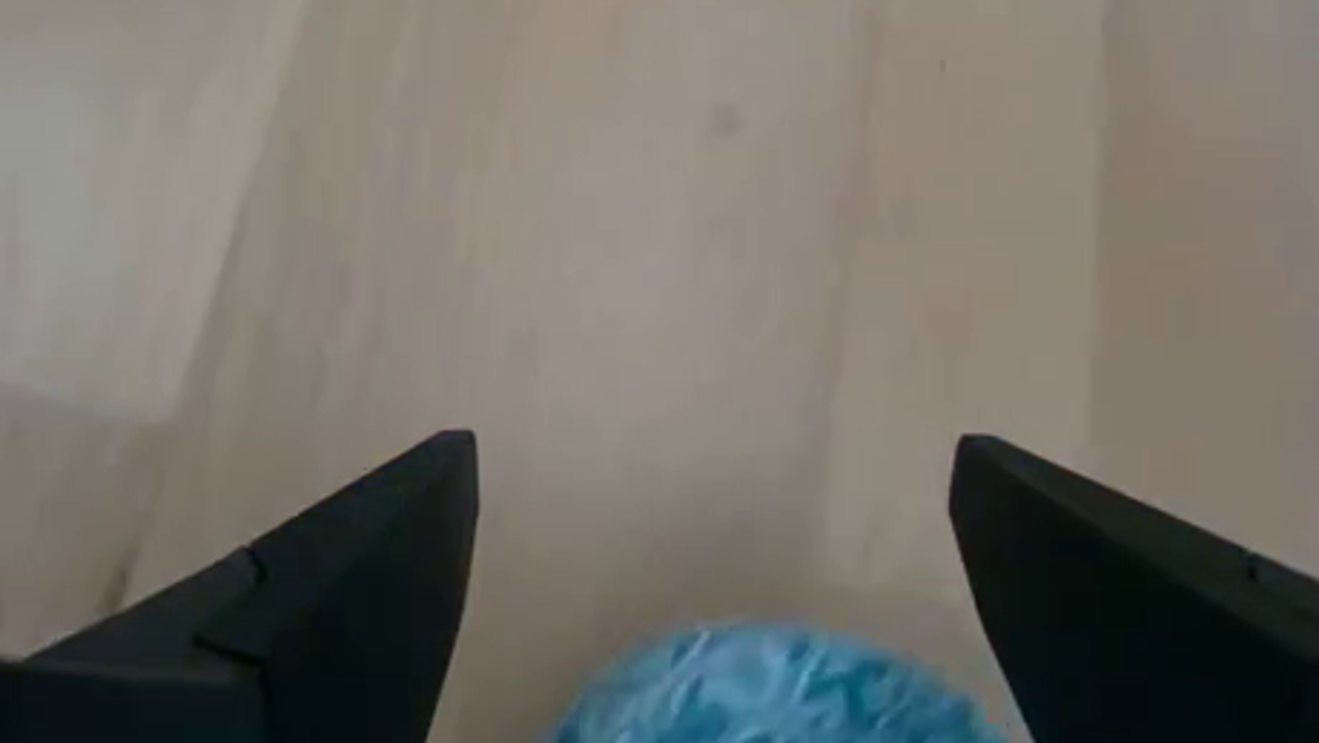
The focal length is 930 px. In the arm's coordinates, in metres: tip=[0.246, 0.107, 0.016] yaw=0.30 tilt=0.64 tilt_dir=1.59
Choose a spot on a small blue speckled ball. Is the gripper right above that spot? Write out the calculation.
Small blue speckled ball: pixel (772, 738)
Where the gripper would land: (664, 492)
Error right in the image ~ 0.004 m
Error up in the image ~ -0.030 m
Image right, in the arm's axes = (cos(yaw), sin(yaw)) = (cos(0.30), sin(0.30)) = (0.955, 0.296)
Image up, in the arm's axes = (-sin(yaw), cos(yaw)) = (-0.296, 0.955)
Move = error right * image right + error up * image up = 0.004 * (0.955, 0.296) + (-0.030) * (-0.296, 0.955) = (0.013, -0.027) m
Target = tip + move = (0.246, 0.107) + (0.013, -0.027) = (0.259, 0.080) m
Distance to move = sqrt(0.013**2 + (-0.027)**2) = 0.030 m
Lined up (within 0.02 m)? 0.030 >= 0.02, so no
